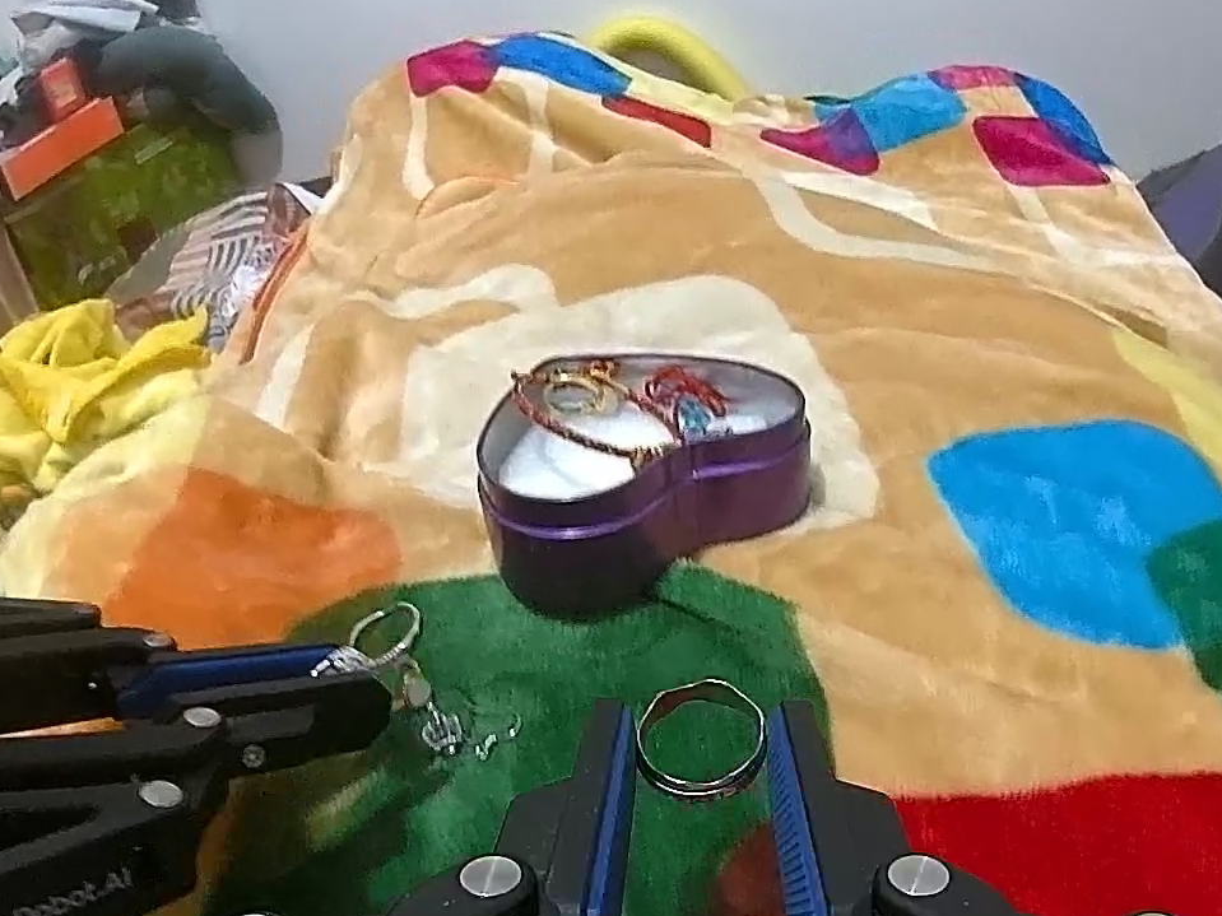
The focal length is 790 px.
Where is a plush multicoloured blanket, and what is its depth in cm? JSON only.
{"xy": [1071, 607], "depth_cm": 19.3}
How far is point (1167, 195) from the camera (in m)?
1.136
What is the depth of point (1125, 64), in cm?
112.7
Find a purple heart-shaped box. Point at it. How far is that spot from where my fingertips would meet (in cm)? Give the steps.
Where the fingertips would meet: at (693, 749), depth ≈ 12.9 cm
Purple heart-shaped box: at (582, 526), depth ≈ 20.1 cm
Forward = object depth − fingertip depth = 20.1 − 12.9 = 7.2 cm
Right of the fingertips ≈ -2.8 cm
Down from the fingertips ≈ -3.8 cm
Total distance = √(forward² + right² + down²) = √(7.2² + (-2.8)² + (-3.8)²) = 8.6 cm
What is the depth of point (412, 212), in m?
0.590
